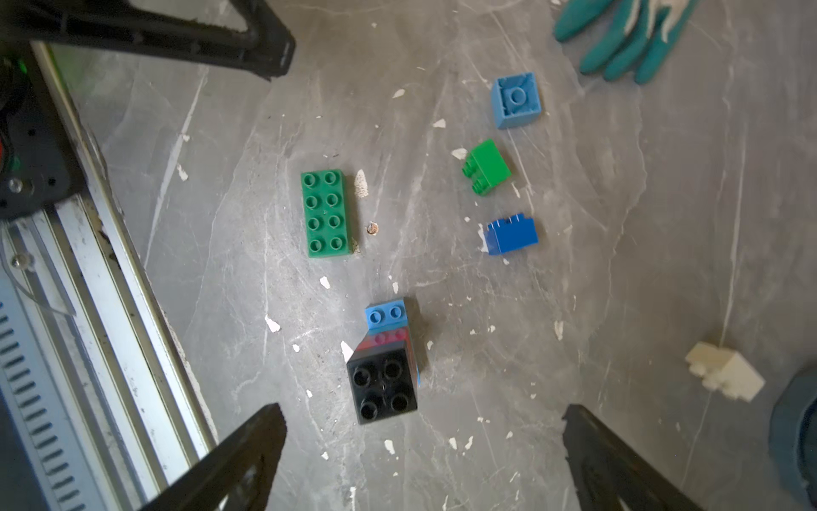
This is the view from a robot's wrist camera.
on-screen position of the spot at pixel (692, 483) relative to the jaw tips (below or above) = below
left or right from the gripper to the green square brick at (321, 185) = left
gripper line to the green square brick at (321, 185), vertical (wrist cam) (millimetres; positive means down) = -34
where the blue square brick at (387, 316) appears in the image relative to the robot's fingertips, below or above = above
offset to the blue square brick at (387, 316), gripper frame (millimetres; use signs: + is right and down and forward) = (-25, 54, 122)
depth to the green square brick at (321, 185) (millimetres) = 226
